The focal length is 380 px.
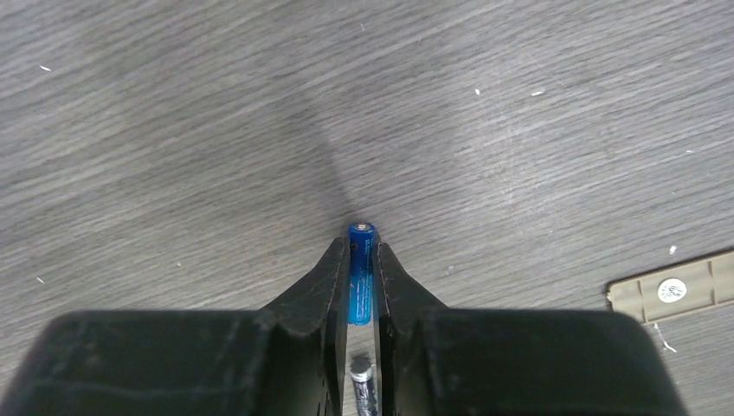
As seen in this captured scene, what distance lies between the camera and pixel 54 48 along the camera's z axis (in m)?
0.13

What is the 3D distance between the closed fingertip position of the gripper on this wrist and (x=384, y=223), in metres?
0.01

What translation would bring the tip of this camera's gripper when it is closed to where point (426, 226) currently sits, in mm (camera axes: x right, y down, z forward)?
(26, -10, 2)

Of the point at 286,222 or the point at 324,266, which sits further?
the point at 286,222

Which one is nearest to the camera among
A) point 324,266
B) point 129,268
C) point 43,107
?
point 324,266

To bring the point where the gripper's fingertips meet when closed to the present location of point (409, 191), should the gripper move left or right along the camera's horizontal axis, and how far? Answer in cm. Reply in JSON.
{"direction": "right", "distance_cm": 1.9}

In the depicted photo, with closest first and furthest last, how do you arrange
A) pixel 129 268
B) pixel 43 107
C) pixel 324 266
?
pixel 324 266 < pixel 43 107 < pixel 129 268

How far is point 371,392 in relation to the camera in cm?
16.9

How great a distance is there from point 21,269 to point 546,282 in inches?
8.80

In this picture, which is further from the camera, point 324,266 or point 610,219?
point 610,219

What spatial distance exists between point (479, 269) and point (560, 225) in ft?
0.12

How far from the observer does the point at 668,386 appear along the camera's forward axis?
0.03 meters

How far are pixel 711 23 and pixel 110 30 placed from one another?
20.7cm

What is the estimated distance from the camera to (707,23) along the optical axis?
5.04 inches

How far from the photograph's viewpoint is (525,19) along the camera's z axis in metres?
0.13

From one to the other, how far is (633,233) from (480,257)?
63 millimetres

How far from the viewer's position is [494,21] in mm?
127

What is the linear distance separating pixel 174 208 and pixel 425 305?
0.11m

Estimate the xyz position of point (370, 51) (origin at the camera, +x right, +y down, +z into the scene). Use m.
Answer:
(0.001, -0.055, 0.130)

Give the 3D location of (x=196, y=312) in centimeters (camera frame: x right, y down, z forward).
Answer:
(-1.6, 1.0, 3.4)

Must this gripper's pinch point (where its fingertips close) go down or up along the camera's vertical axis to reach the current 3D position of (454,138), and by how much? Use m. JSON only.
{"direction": "up", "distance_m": 0.043}

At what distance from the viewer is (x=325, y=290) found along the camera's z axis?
9.3 centimetres

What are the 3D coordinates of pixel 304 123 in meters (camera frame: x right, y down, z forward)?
(-0.024, -0.032, 0.138)

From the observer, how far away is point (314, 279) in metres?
0.10

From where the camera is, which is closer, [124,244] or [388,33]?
[388,33]

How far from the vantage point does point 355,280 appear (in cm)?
14.9

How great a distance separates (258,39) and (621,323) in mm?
133
